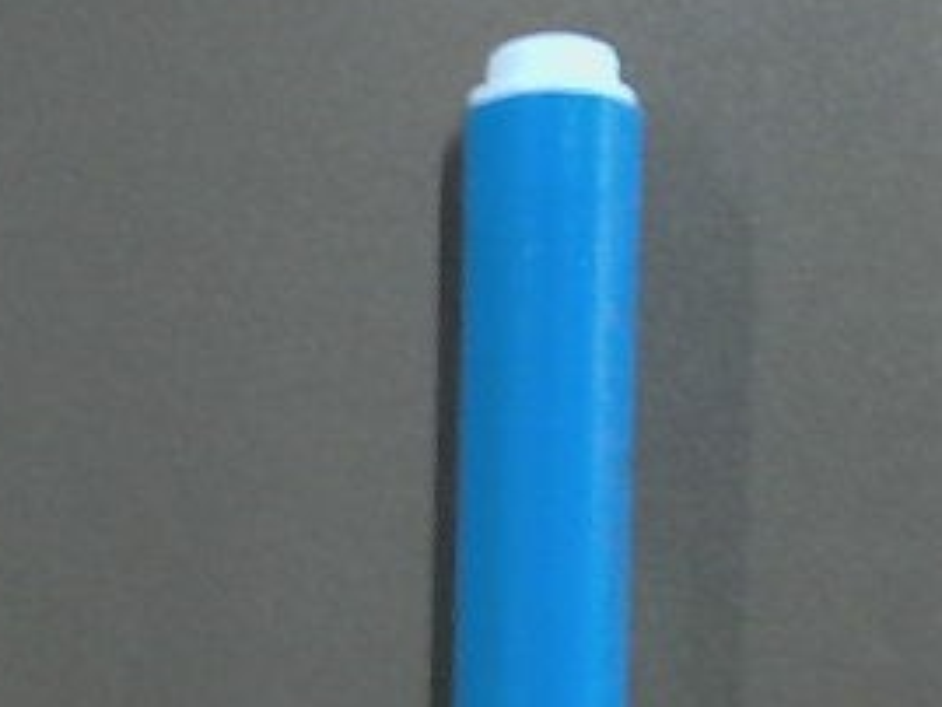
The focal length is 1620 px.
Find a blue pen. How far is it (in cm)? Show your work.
Position in the image: (555, 127)
Opposite edges: (457, 665), (625, 669)
Apparent size = sqrt((625 - 457)**2 + (669 - 665)**2) = 168 px
True size ~ 1.5 cm
Distance = focal length * true size / apparent size = 1620 * 1.5 / 168 = 14.5 cm
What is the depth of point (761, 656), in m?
0.153
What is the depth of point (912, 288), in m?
0.154
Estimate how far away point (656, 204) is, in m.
0.153
